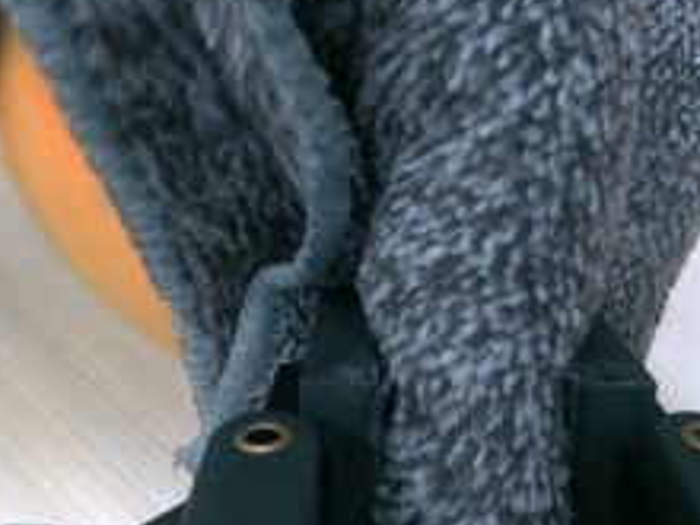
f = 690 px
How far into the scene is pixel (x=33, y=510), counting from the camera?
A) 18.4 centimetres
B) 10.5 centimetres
A

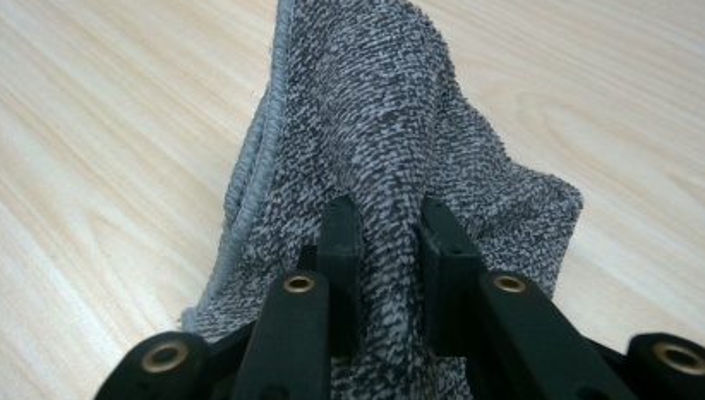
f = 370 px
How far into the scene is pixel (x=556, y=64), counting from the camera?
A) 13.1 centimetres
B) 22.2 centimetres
B

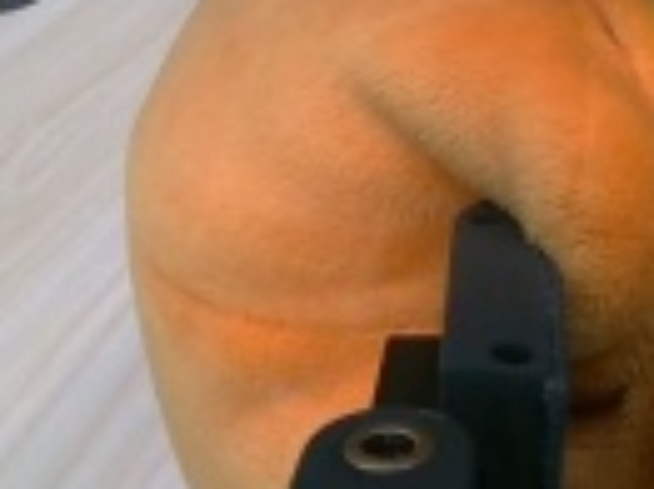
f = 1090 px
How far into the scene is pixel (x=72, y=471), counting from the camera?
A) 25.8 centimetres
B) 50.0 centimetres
A

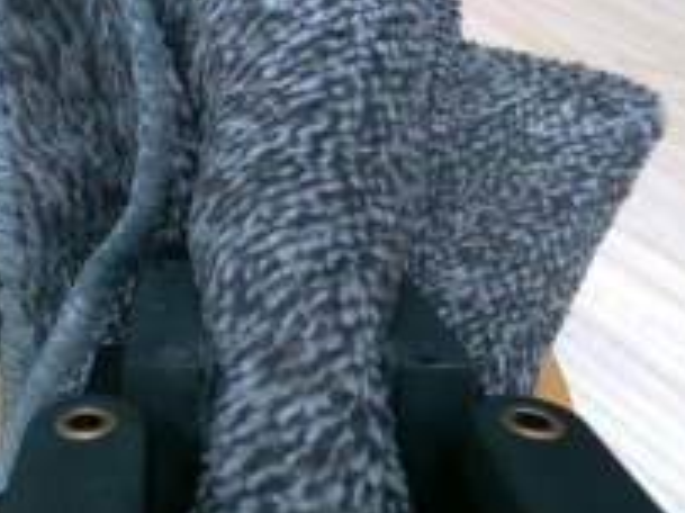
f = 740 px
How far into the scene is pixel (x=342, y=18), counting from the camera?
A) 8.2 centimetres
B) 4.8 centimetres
A

